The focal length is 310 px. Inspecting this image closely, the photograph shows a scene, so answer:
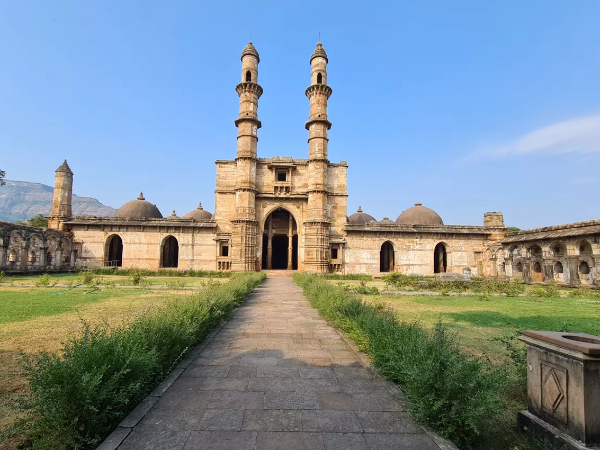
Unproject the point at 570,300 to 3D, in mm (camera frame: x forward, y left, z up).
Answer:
(13504, -11202, -3208)

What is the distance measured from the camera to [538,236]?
74.4 feet

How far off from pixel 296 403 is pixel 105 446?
1.77 m

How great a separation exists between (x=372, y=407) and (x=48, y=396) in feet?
9.79

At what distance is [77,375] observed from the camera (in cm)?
247

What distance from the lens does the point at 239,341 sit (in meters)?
5.61

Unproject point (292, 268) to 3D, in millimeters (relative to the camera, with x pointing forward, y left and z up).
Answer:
(28762, 774, -4134)

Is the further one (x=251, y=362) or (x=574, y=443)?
(x=251, y=362)

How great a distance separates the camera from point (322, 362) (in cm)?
460

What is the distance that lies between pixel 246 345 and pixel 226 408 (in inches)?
93.9

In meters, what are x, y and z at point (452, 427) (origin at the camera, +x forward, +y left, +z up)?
(2.60, -1.27, -1.70)

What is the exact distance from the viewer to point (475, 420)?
2.65 meters

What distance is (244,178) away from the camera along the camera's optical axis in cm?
2582

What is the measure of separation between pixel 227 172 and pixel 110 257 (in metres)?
14.7

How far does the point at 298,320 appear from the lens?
25.2 feet

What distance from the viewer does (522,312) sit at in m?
10.1

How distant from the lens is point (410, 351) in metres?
3.56

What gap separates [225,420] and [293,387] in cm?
107

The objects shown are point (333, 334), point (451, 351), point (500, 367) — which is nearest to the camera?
point (451, 351)

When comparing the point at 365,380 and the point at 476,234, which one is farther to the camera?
the point at 476,234

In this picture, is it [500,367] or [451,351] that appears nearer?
[451,351]

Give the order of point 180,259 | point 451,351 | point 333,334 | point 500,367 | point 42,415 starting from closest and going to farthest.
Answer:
point 42,415
point 451,351
point 500,367
point 333,334
point 180,259

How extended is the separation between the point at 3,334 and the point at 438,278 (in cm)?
2269
